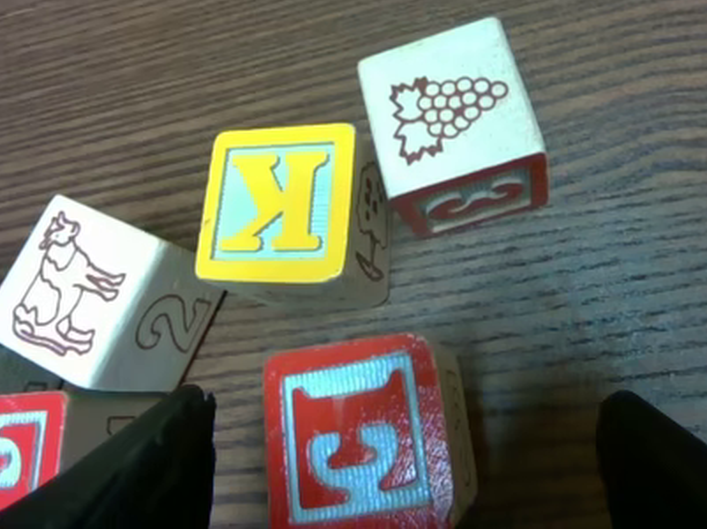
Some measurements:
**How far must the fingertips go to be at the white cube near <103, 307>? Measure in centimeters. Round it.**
6 centimeters.

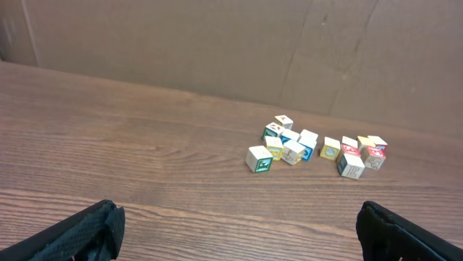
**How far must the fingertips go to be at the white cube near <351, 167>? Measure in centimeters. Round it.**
37 centimeters.

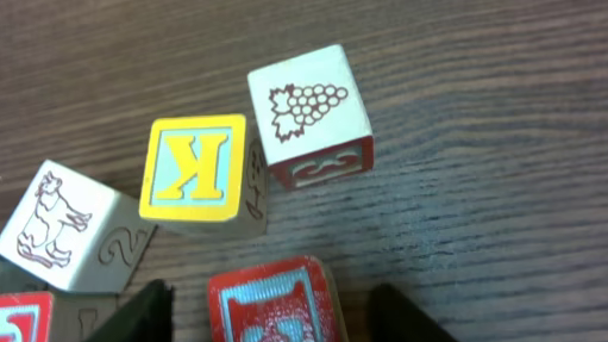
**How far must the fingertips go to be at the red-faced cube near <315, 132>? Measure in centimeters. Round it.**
4 centimeters.

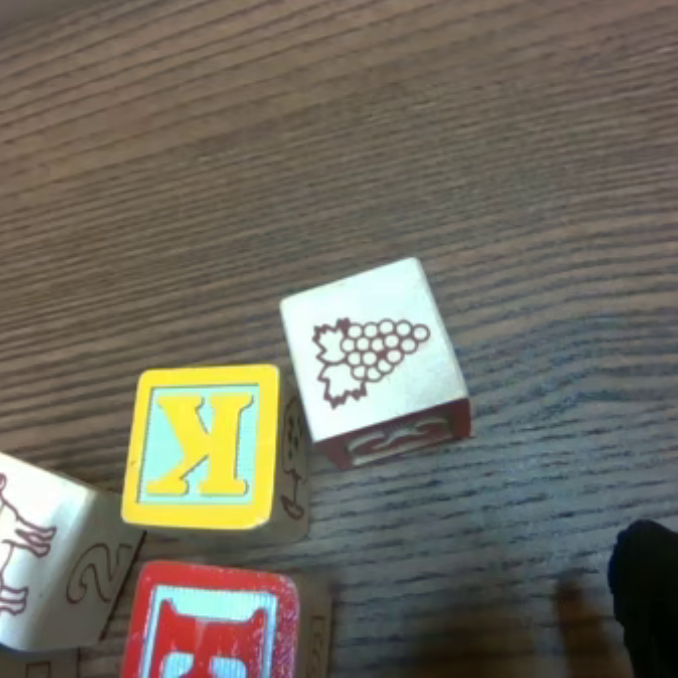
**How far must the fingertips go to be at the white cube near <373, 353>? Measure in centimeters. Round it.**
4 centimeters.

